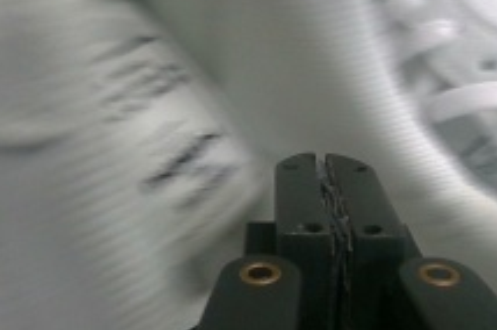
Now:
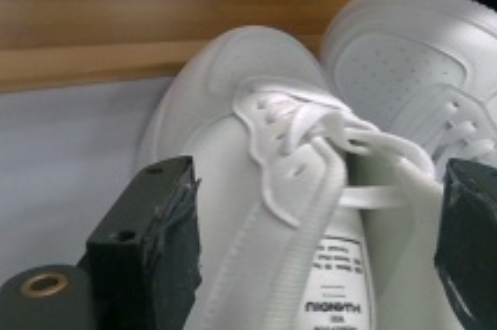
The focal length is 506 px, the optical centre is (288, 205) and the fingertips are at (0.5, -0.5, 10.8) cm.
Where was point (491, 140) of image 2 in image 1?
[450, 21]
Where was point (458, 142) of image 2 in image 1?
[393, 28]
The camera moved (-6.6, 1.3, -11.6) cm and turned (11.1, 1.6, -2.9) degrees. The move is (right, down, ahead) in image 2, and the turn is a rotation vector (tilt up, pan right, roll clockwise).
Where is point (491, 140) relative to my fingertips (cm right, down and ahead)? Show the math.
In image 1: (450, 21)
Lens distortion: small
Without the rotation = (450, 21) rotated by (-11.1, -1.6, 2.9) degrees = (433, 134)
Disparity in x = 433 - 491 = -58 px
Pixels from centre = 433 - 288 = 145 px
Depth = (focal length · move right - pixels from centre · move ahead) / disparity = (506 · (-6.6) - 145 · (-11.6)) / (-58) = (-3339.6 - (-1682)) / (-58) = -1657.6 / (-58) = 28.6 cm
Right of the camera = (x - centre x) · depth / focal length = (491 - 288) · 28.6 / 506 = 11.5 cm
Down from the camera = (y - centre y) · depth / focal length = (140 - 205) · 28.6 / 506 = -3.7 cm
From the fingertips = (right, down, depth) - fingertips = (11.5, -3.7, 28.6) - (0.5, -0.5, 10.8) = (11.0, -3.2, 17.8) cm
Is that point where the fingertips would close? no
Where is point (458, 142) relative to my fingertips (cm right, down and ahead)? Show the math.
In image 1: (393, 28)
Lens distortion: small
Without the rotation = (393, 28) rotated by (-11.1, -1.6, 2.9) degrees = (380, 138)
Disparity in x = 380 - 458 = -78 px
Pixels from centre = 380 - 288 = 92 px
Depth = (focal length · move right - pixels from centre · move ahead) / disparity = (506 · (-6.6) - 92 · (-11.6)) / (-78) = (-3339.6 - (-1067.2)) / (-78) = -2272.4 / (-78) = 29.1 cm
Right of the camera = (x - centre x) · depth / focal length = (458 - 288) · 29.1 / 506 = 9.8 cm
Down from the camera = (y - centre y) · depth / focal length = (142 - 205) · 29.1 / 506 = -3.6 cm
From the fingertips = (right, down, depth) - fingertips = (9.8, -3.6, 29.1) - (0.5, -0.5, 10.8) = (9.3, -3.1, 18.3) cm
Is that point where the fingertips would close? no
